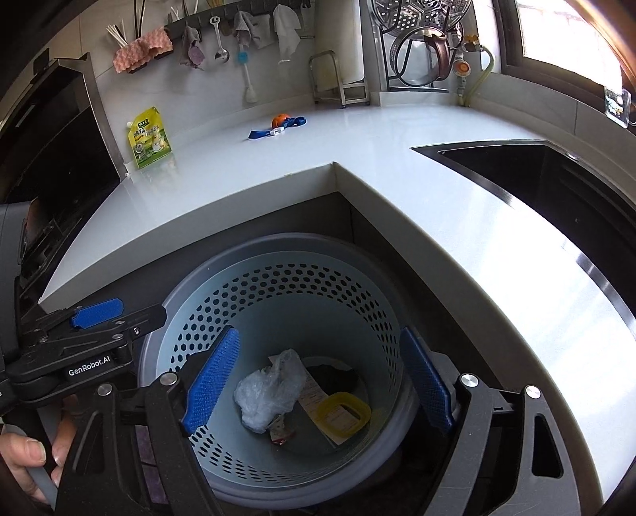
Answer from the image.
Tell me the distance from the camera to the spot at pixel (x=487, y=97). 43.9 centimeters
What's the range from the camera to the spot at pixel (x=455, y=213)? 15.0 centimeters
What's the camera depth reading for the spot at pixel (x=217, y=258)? 26.6 centimeters
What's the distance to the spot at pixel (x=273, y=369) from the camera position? 34.0 centimeters
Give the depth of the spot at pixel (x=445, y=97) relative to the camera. 50.3 centimeters
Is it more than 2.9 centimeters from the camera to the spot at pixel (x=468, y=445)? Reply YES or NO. YES
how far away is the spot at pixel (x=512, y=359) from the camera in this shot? 8.8 centimeters
